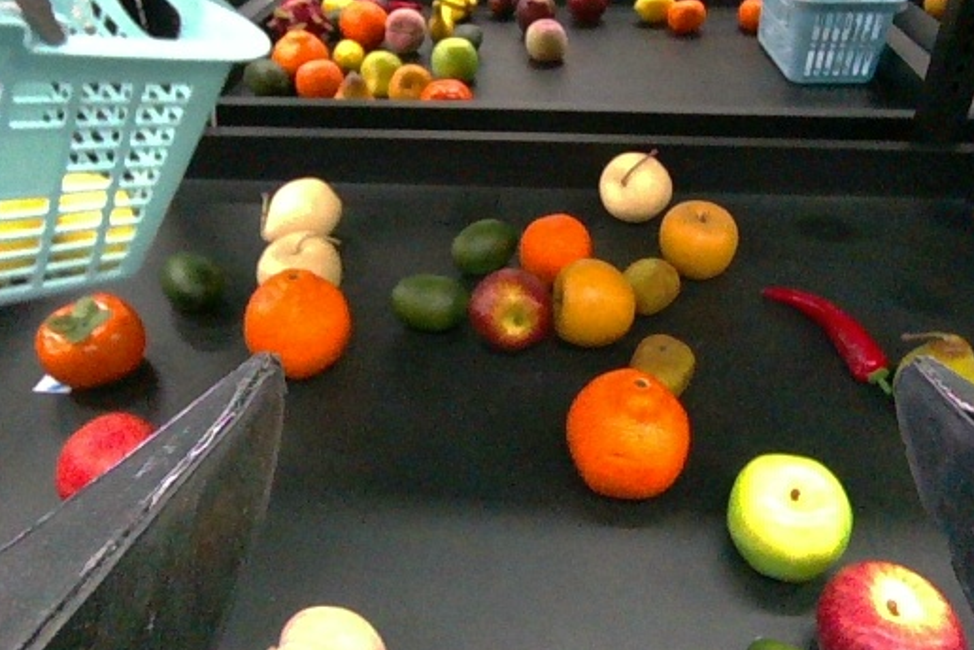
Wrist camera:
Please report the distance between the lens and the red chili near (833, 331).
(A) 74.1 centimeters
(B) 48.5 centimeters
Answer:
(A)
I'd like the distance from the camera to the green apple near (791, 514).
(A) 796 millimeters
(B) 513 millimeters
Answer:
(B)
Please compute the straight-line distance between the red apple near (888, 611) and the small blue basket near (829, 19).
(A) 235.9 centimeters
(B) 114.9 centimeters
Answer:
(B)
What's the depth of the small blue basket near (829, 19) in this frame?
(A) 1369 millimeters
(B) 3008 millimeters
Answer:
(A)
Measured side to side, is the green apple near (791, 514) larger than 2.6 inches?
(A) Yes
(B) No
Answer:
(A)
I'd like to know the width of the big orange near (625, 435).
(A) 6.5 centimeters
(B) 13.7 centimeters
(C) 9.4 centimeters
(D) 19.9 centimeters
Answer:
(C)
